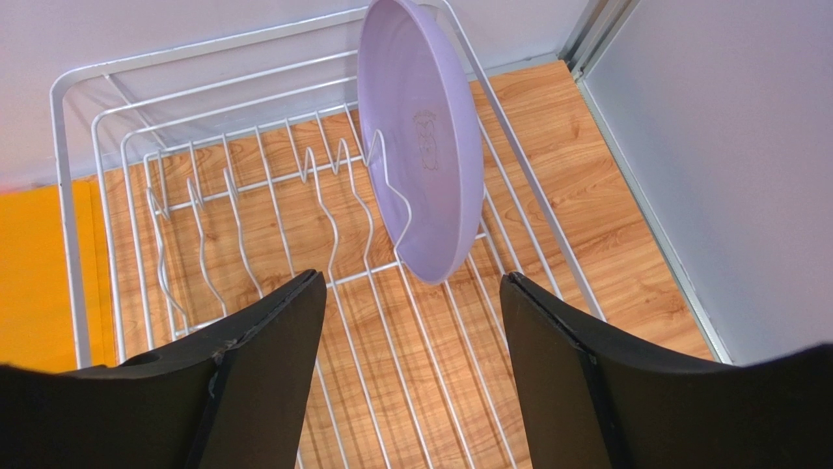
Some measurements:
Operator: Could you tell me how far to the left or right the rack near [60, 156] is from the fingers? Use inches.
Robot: left 9.2 inches
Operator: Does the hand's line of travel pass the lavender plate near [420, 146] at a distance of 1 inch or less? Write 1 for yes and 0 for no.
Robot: 0
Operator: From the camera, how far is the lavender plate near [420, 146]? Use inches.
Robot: approximately 12.4 inches
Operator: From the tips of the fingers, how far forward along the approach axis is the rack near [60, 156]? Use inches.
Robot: approximately 5.2 inches
